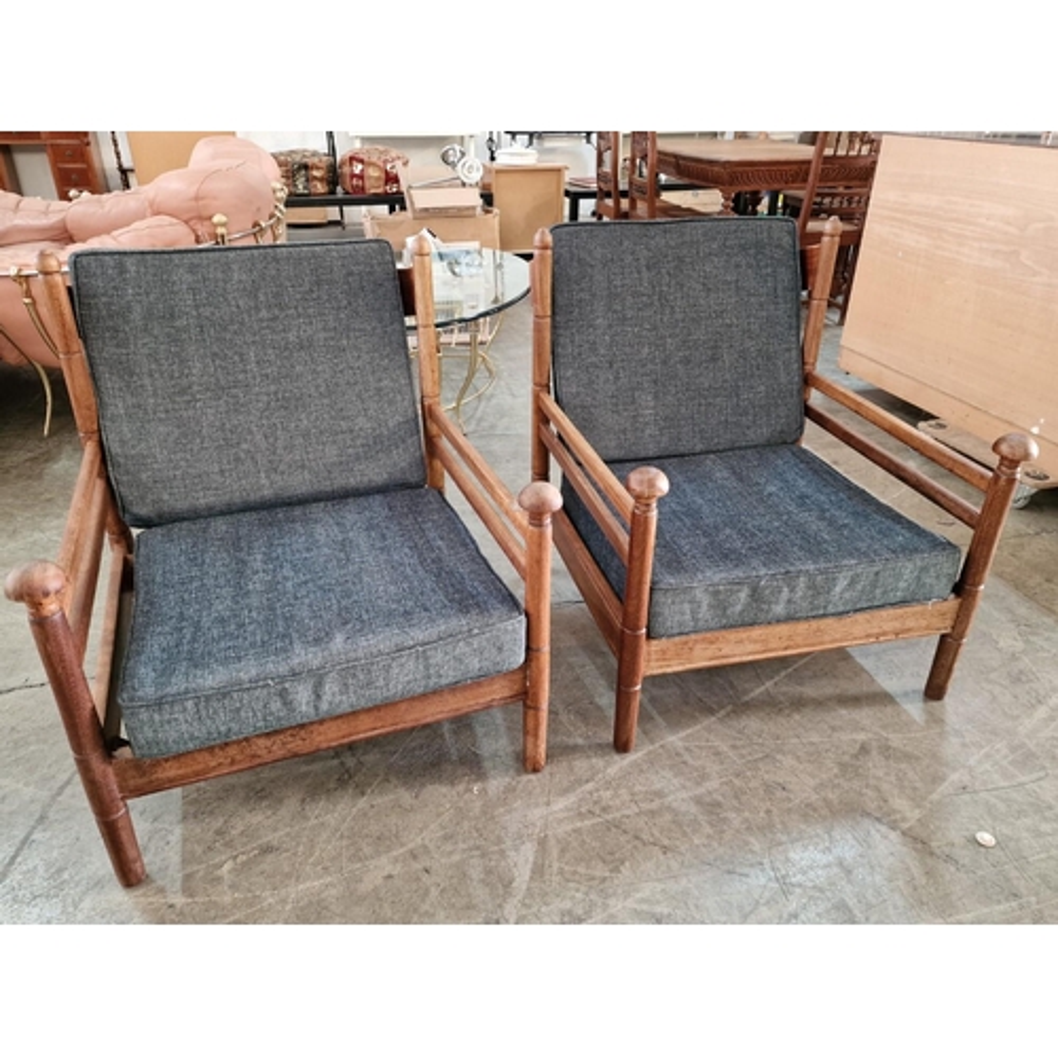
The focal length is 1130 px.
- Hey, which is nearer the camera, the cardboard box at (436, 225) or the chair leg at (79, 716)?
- The chair leg
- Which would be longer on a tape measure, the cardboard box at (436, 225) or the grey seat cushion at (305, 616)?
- The grey seat cushion
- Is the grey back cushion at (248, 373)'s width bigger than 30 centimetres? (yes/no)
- Yes
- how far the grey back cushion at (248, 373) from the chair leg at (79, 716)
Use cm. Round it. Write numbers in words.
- Sixty-eight centimetres
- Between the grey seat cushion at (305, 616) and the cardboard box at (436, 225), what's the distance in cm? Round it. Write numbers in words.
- Two hundred twenty-nine centimetres
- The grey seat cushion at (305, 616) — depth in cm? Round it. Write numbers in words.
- One hundred seventy-two centimetres
